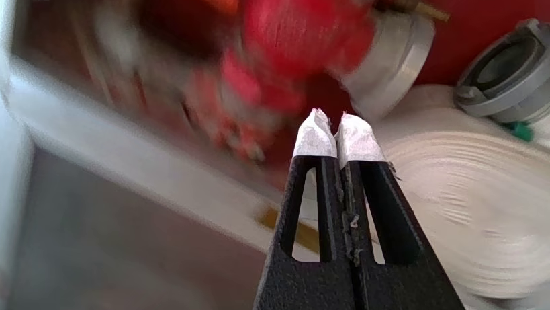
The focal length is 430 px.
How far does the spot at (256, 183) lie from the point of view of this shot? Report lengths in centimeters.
Approximately 43.8 centimeters
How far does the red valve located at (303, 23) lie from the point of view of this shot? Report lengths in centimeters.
Approximately 34.8 centimeters
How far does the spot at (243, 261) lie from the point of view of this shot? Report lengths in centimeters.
Approximately 50.0 centimeters
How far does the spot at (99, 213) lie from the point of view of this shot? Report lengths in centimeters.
Approximately 49.1 centimeters
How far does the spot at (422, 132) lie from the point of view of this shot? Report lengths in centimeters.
Approximately 39.5 centimeters
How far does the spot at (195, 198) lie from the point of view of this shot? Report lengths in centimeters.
Approximately 44.5 centimeters
